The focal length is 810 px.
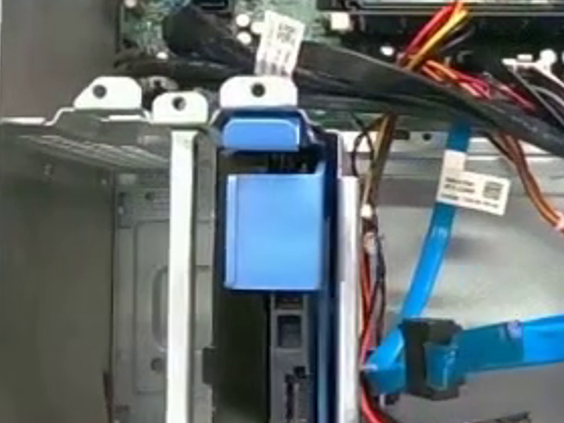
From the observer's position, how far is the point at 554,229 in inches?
12.83

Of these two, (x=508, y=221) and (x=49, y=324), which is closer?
(x=49, y=324)

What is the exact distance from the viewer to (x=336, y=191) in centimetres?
19.2

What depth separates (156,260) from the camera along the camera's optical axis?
0.339 meters

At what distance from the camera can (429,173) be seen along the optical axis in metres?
0.331

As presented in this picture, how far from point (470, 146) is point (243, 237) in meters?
0.133

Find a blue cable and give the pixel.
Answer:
(500, 347)

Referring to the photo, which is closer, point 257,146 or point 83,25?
point 257,146

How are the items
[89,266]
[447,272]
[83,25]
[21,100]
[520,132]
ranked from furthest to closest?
[447,272] > [89,266] > [83,25] > [520,132] > [21,100]

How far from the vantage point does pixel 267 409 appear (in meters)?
0.186

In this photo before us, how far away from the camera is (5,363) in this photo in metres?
0.220

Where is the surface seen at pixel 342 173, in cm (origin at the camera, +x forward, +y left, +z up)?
(19.6, -1.5, 0.9)

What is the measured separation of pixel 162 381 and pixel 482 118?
171 millimetres

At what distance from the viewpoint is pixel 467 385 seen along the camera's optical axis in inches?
12.94

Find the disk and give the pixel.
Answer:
(279,286)

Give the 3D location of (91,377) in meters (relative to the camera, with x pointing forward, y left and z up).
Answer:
(0.309, 0.070, -0.062)

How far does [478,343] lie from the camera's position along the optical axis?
8.48 inches

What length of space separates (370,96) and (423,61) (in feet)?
0.074
